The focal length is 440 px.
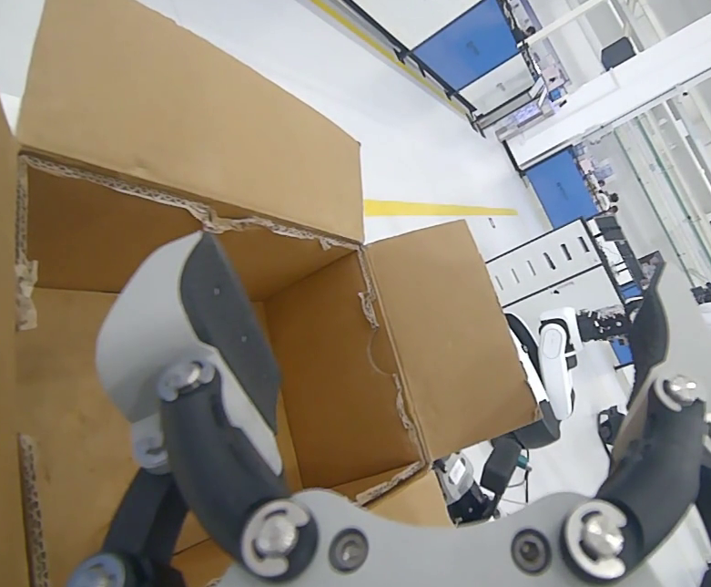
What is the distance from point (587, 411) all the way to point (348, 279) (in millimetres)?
4585

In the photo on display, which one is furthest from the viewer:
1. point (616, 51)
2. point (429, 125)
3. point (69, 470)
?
point (616, 51)

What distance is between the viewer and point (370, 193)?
2.36 meters

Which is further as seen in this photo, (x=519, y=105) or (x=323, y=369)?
(x=519, y=105)

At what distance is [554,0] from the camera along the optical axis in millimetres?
5993

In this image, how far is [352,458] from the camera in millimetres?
467

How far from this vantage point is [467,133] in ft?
16.07

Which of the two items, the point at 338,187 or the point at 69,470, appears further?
the point at 338,187

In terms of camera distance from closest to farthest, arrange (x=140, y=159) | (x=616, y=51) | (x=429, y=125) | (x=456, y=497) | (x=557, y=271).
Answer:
(x=140, y=159) → (x=456, y=497) → (x=557, y=271) → (x=429, y=125) → (x=616, y=51)

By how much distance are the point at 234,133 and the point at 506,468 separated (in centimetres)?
47.8

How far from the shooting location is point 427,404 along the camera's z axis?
42.5 centimetres

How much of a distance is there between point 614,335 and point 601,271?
2.924ft

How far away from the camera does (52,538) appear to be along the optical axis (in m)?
0.33

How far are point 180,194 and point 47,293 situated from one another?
15.6cm

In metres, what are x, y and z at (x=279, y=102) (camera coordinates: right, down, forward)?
(-0.070, -0.173, 0.395)

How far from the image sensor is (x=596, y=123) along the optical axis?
18.526ft

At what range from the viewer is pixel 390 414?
1.441 feet

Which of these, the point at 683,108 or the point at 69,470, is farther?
the point at 683,108

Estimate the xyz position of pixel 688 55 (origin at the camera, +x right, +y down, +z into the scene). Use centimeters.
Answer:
(435.1, -313.6, 467.9)

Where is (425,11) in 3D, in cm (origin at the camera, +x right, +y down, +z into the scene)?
(53.3, -227.6, 323.3)

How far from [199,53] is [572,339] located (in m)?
2.19

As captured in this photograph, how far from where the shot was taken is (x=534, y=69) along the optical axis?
4711 mm

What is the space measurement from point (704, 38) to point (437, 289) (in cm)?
684.6
